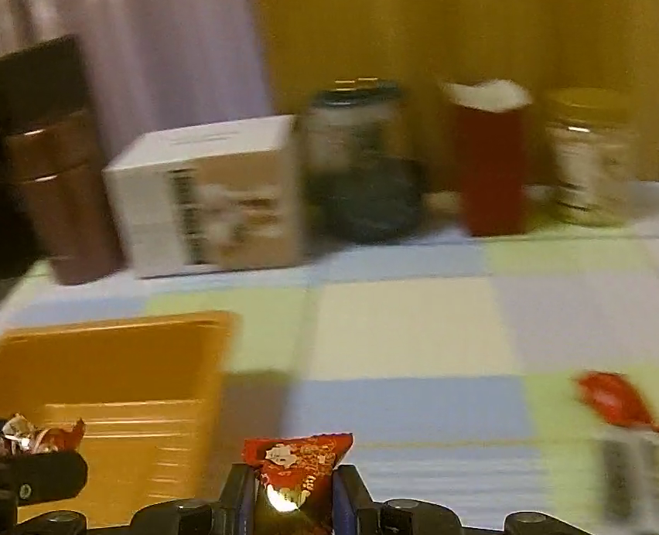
Camera distance of the orange tray at 109,378 in mm? Roughly is fine.
434 mm.
Let me know whether the bright red wrapped candy at 298,475 is farther from the camera than 200 mm.
Nope.
Point 80,90 — depth in mm? Roughly is fine.
974 mm.
What is the distance between the camera and point 537,412 in mm? Roughly is fine.
373 mm.
What distance is there between the bright red wrapped candy at 298,475 and the orange tray at 109,378 in mm? Roughly is fine.
348 mm.
Checking: how far is point 42,29 from my camera right now in mm? Roughly is fine.
1423 mm.
